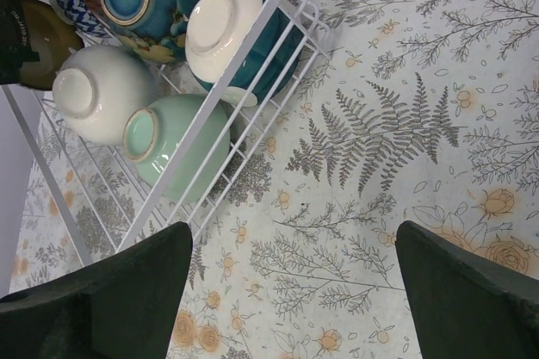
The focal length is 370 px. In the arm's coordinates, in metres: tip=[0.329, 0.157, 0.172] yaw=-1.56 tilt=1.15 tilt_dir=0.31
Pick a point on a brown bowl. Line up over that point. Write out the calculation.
Brown bowl: pixel (52, 34)
Where the gripper would land: (417, 241)
Gap right in the image ≈ -0.352 m
Gap up in the image ≈ 0.237 m
Image right, in the arm's axes = (cos(yaw), sin(yaw)) = (cos(-1.56), sin(-1.56)) = (0.011, -1.000)
Image up, in the arm's axes = (-sin(yaw), cos(yaw)) = (1.000, 0.011)
Move = gap right · image right + gap up · image up = -0.352 · (0.011, -1.000) + 0.237 · (1.000, 0.011) = (0.233, 0.355) m
Goal = tip + move = (0.329, 0.157) + (0.233, 0.355) = (0.562, 0.512) m
Distance to move = √(0.233² + 0.355²) = 0.425 m
Lined up before the move (within 0.02 m)? 0.425 ≥ 0.02, so no
